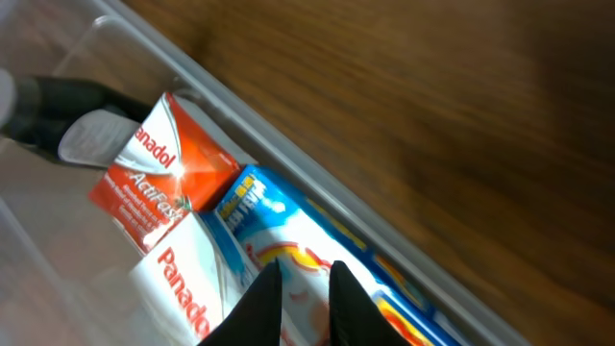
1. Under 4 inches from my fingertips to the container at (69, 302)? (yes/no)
No
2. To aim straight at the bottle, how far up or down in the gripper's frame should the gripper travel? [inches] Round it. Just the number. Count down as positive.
-1
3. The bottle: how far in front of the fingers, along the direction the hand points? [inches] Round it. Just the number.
3
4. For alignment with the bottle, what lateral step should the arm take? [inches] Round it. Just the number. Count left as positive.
5
